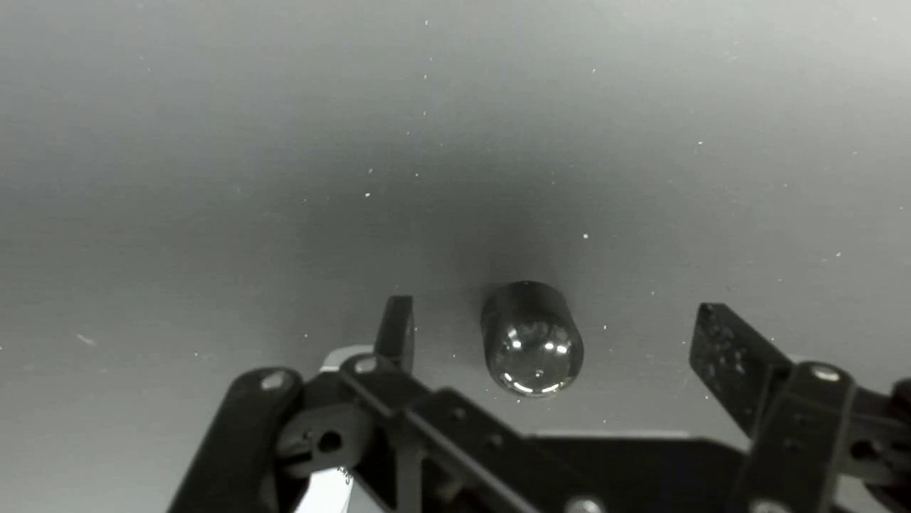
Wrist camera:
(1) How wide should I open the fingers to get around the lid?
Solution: 49 mm
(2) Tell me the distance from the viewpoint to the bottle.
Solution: 277 mm
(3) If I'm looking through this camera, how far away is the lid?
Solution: 261 mm
